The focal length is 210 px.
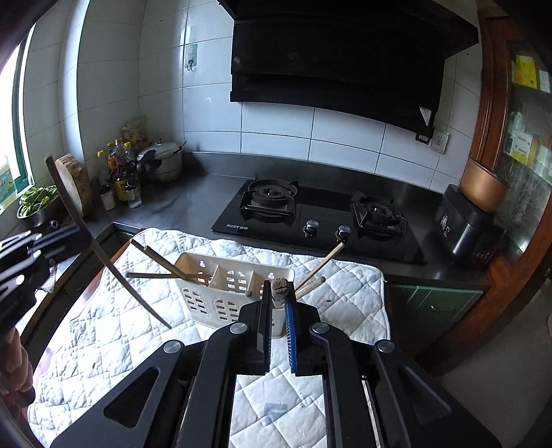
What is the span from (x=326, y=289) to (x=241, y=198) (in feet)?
1.715

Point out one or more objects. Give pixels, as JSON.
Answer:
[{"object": "quilted cloth", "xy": [103, 342]}]

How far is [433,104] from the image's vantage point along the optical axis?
0.577 meters

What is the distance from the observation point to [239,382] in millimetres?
301

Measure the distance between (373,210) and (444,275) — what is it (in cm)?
36.9

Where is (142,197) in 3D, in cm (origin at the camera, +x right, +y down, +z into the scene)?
(-61.1, -17.1, 83.2)

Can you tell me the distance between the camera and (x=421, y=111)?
0.643 metres

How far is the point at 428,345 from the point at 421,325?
0.304m

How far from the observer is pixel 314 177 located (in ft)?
3.175

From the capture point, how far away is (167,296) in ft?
1.405

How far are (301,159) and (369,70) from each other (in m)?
0.531

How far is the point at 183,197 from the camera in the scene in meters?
0.842

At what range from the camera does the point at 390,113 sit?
26.56 inches

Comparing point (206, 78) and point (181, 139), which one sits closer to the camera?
point (206, 78)

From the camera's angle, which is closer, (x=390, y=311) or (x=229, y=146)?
(x=390, y=311)

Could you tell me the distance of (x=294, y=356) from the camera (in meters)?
0.072

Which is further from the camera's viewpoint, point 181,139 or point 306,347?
point 181,139

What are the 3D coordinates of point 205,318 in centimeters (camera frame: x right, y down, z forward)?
(-13.4, 16.1, 37.1)
